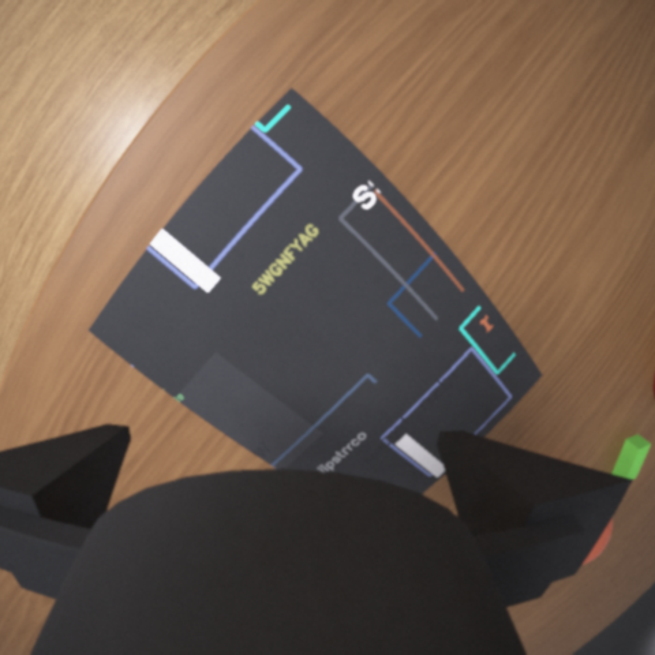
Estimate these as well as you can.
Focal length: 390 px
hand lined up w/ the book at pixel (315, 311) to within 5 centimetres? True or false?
true
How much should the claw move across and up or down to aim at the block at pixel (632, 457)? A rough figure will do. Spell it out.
right: thirty-one centimetres; down: twelve centimetres
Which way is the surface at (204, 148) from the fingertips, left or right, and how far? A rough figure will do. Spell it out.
left: four centimetres
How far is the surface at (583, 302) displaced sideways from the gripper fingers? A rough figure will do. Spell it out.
right: nineteen centimetres
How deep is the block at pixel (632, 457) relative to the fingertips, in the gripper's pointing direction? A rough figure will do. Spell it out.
ten centimetres
